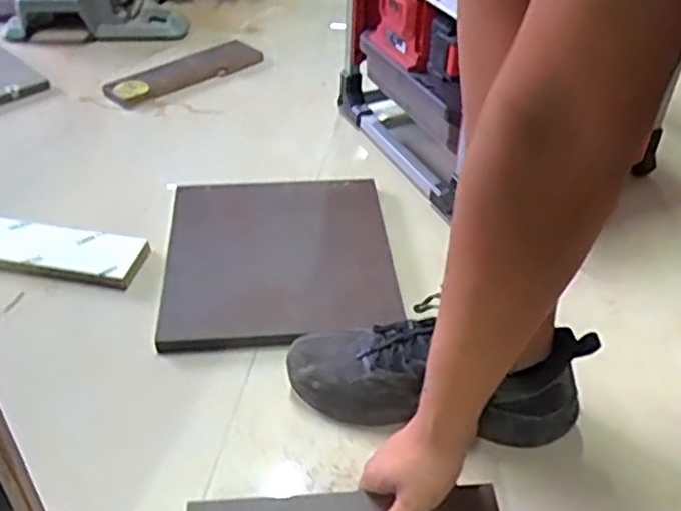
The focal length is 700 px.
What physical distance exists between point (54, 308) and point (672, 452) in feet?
2.332

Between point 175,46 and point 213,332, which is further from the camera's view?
point 175,46

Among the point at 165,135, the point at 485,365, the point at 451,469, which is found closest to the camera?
the point at 485,365

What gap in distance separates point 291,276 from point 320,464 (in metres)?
0.292

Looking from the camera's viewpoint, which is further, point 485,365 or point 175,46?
point 175,46

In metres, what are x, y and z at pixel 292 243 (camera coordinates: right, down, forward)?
(-0.064, -0.015, 0.936)

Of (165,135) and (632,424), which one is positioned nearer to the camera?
(632,424)

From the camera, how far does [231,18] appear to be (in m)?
1.557

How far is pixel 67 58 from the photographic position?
1390 mm

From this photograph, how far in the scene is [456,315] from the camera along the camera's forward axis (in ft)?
1.537

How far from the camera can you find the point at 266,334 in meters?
0.782

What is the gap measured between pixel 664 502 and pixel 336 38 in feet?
4.605

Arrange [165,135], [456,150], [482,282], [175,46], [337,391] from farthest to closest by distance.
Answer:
[175,46] → [165,135] → [456,150] → [337,391] → [482,282]

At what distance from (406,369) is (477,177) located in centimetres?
28.7

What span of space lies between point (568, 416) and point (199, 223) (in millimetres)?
525

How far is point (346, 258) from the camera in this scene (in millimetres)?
902

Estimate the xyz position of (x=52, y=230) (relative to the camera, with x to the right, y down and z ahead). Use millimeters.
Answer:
(-376, -32, 913)

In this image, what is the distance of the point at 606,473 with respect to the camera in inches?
26.97

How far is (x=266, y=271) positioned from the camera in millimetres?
905

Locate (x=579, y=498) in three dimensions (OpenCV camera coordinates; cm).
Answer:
(22.6, 23.0, 66.2)

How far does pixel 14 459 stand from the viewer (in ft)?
1.484

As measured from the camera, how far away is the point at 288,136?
1549 mm

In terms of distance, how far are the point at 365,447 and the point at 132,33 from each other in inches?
43.64
